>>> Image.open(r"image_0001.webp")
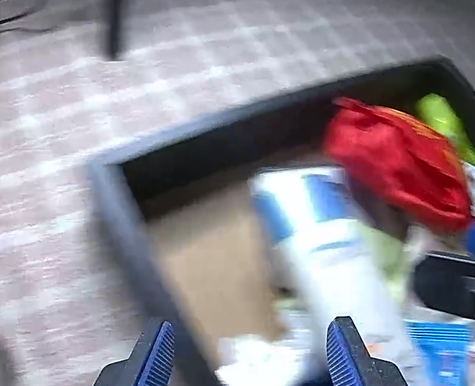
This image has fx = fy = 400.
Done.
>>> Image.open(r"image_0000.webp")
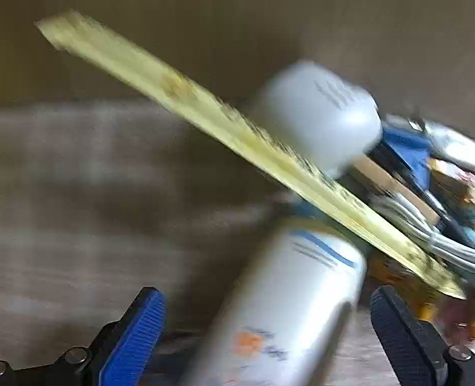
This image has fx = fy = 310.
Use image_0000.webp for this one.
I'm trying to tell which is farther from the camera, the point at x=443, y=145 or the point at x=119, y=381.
point at x=443, y=145
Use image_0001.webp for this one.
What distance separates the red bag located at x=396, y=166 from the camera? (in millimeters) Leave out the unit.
202
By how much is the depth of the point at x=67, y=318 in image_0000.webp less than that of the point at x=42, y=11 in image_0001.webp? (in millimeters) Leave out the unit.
148
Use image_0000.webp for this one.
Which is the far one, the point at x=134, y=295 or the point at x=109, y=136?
point at x=109, y=136
